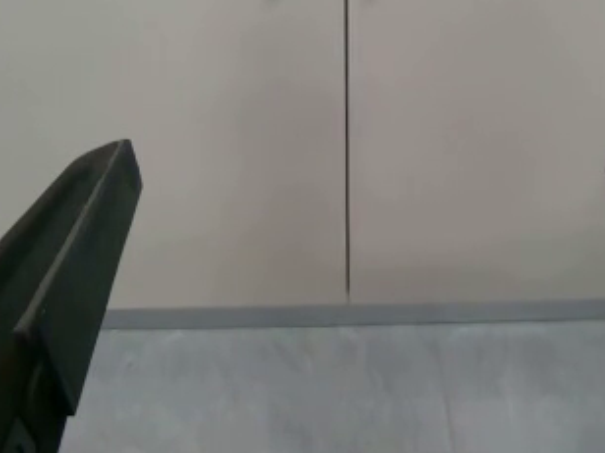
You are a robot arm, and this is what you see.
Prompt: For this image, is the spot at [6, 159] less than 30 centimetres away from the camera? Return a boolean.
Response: False

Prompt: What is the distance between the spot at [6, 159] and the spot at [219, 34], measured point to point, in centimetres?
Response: Approximately 25.1 centimetres.

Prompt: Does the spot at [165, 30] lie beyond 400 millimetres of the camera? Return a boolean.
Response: True

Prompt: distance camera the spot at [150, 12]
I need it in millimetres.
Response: Approximately 502 millimetres.

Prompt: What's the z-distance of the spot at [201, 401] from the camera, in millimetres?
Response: Approximately 796 millimetres.

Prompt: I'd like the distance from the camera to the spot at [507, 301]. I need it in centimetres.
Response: Approximately 74.6 centimetres.

